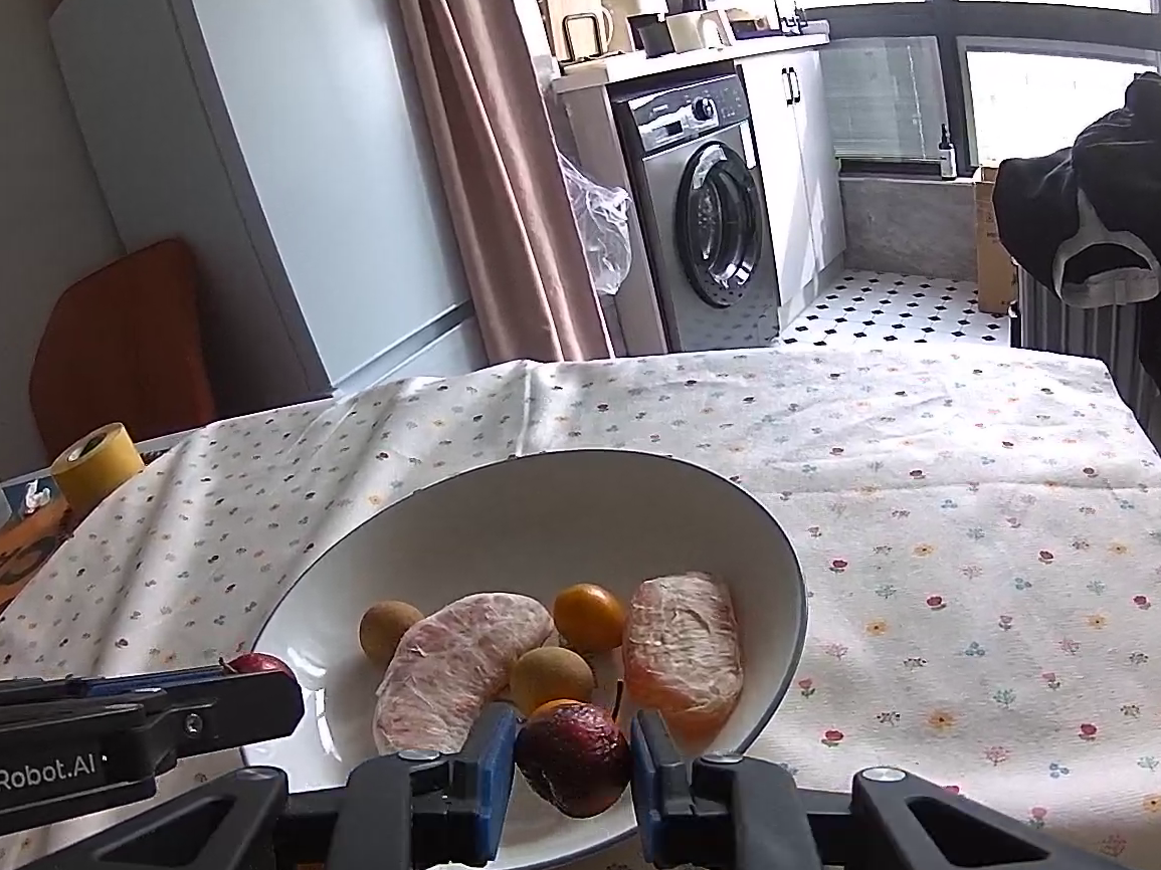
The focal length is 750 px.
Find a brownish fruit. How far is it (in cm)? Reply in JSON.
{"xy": [569, 752], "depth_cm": 12.1}
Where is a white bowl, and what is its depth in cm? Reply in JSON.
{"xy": [542, 521], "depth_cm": 33.2}
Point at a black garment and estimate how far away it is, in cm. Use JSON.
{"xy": [1156, 173], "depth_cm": 68.5}
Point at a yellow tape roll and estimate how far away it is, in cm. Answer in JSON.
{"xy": [101, 463], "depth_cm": 53.0}
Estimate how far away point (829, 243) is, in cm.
241.7
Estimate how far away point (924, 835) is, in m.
0.071
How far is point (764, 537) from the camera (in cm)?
26.8
